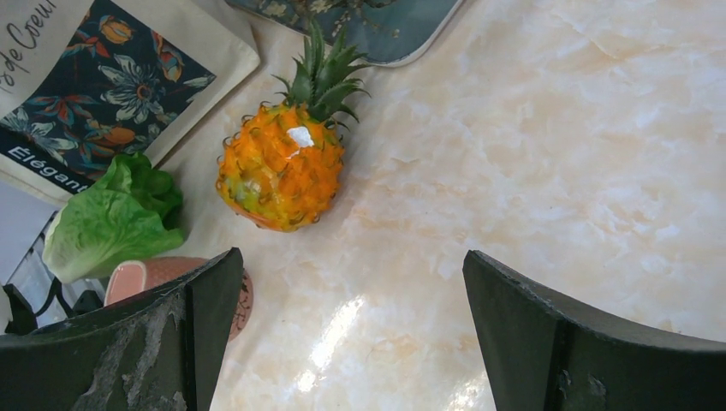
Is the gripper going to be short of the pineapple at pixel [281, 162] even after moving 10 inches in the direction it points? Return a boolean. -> False
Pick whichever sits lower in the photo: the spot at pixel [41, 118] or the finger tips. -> The finger tips.
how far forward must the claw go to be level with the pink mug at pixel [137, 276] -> Approximately 6.7 centimeters.
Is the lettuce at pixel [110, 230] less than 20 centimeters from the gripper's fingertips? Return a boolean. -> False
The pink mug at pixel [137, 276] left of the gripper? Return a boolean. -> True
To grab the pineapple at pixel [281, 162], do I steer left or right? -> Left.
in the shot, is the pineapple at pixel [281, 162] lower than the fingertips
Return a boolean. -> False.
